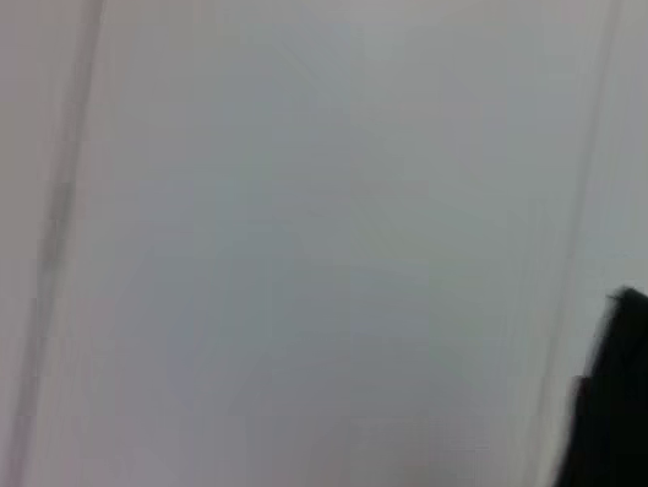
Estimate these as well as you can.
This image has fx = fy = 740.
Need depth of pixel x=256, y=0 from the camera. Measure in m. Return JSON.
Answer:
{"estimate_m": 0.43}
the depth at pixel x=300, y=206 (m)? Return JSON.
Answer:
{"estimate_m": 0.46}
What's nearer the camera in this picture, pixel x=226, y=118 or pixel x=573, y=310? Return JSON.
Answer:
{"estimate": "pixel x=226, y=118"}
